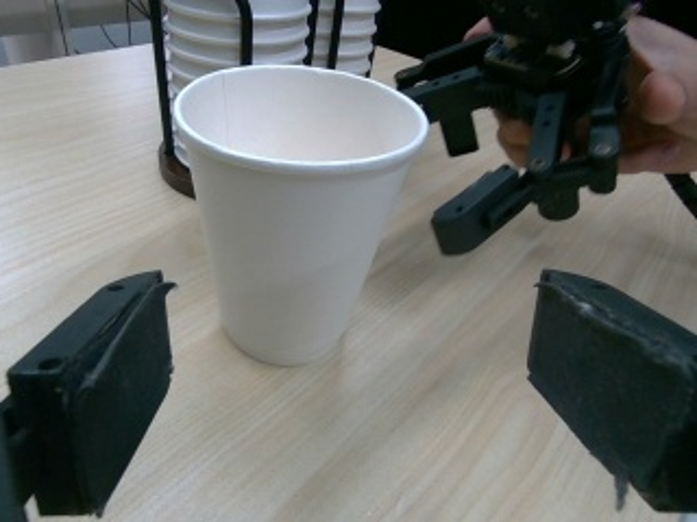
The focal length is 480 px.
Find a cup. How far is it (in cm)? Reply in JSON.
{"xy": [299, 205], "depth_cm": 14.5}
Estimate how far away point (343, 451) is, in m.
0.183
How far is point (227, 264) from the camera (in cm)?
17.7
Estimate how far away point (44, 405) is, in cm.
6.1
